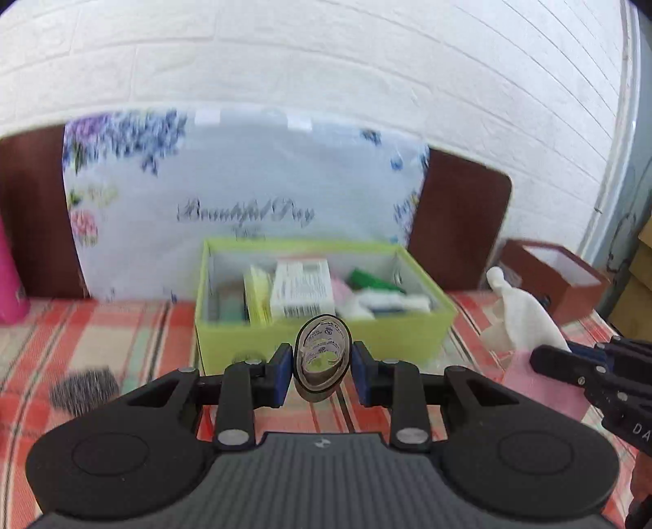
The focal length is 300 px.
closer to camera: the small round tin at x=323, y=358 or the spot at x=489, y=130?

The nearer one is the small round tin at x=323, y=358.

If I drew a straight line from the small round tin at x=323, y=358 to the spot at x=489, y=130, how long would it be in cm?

~48.4 centimetres

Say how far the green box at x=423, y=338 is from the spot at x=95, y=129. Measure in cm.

The distance is about 45.8 centimetres.

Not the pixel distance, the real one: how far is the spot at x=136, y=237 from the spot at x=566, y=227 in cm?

Just about 93.4 centimetres.

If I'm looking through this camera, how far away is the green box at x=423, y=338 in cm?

About 32.8 centimetres.

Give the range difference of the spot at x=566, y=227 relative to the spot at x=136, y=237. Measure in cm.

The spot at x=566, y=227 is farther by 27.5 centimetres.

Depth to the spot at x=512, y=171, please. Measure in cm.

Looks like 46.7 centimetres.

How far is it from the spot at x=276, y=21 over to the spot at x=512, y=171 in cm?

That's roughly 47.4 centimetres.

